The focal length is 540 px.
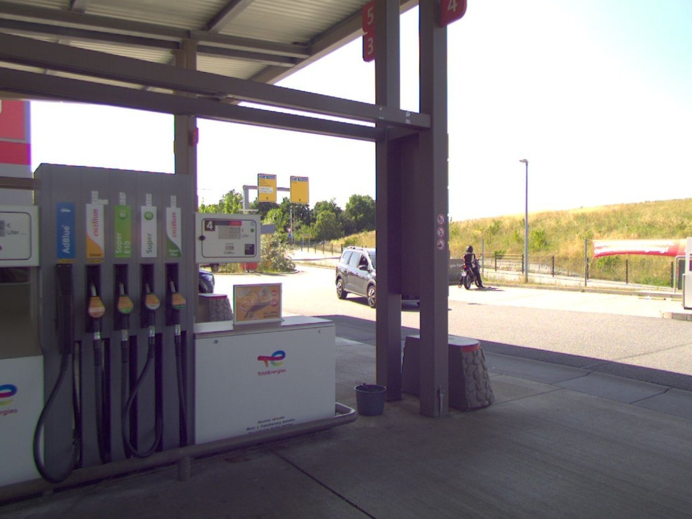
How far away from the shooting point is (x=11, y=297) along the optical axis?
3.53m

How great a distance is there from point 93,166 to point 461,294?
55.0ft

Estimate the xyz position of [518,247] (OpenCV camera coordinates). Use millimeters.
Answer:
(15954, -1112, 49124)

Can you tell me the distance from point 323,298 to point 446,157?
13164 mm

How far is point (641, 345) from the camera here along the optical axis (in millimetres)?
8436

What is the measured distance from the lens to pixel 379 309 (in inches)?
222

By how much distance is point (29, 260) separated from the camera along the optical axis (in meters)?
3.33

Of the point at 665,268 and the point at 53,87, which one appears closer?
the point at 53,87

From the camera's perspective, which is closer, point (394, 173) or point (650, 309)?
point (394, 173)

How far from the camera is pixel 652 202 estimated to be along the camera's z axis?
187 feet

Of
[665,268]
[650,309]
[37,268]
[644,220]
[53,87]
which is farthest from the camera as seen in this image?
[644,220]

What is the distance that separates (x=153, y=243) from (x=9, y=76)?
56.2 inches

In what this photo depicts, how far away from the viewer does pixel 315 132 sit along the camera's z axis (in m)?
5.08

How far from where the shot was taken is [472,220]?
61.9 metres

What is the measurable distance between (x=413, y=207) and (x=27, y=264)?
3442 millimetres

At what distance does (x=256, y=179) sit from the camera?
5864cm

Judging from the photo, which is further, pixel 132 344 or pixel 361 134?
pixel 132 344

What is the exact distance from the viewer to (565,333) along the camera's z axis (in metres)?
9.95

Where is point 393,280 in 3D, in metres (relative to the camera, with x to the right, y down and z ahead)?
(0.50, 0.20, 5.55)

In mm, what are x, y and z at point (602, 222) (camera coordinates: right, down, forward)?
(24046, -3369, 49342)

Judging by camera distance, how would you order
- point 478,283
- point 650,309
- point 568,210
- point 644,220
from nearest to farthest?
point 650,309 < point 478,283 < point 644,220 < point 568,210

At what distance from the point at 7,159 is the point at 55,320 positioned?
27135mm

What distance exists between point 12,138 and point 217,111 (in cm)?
2651
